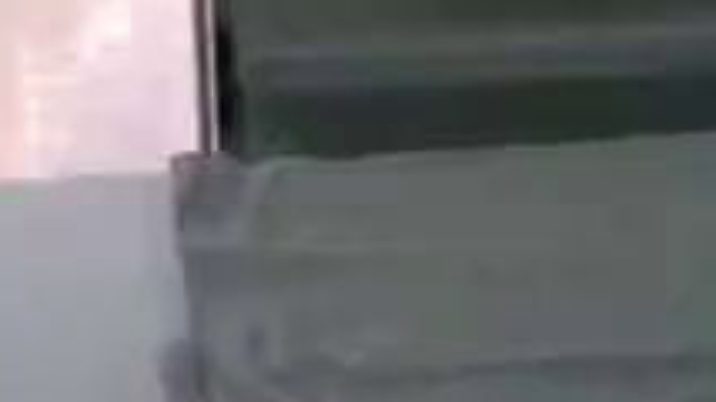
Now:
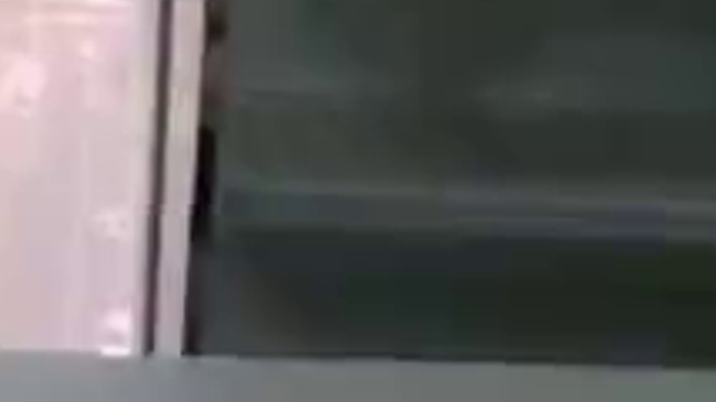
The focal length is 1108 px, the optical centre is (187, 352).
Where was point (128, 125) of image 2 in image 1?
[177, 28]
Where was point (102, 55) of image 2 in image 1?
out of view
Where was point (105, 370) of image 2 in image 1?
[80, 188]
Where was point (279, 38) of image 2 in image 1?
out of view
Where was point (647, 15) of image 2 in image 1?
out of view
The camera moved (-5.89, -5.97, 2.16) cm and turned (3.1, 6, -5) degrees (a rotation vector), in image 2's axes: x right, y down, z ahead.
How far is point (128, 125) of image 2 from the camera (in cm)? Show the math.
In image 1: (177, 28)
Lens distortion: small
Without the rotation = (177, 28) rotated by (-3.1, -6, 5) degrees = (87, 86)
Disparity in x = 87 - 128 = -41 px
Pixels from centre = 87 - 187 = -100 px
Depth = (focal length * move right - pixels from centre * move ahead) / disparity = (1108 * (-5.89) - (-100) * 2.16) / (-41) = (-6526.12 - (-216)) / (-41) = -6310.12 / (-41) = 153.9 cm
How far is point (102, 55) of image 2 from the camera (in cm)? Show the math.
In image 1: out of view, so can't triangulate
Estimated depth ~ 151.3 cm
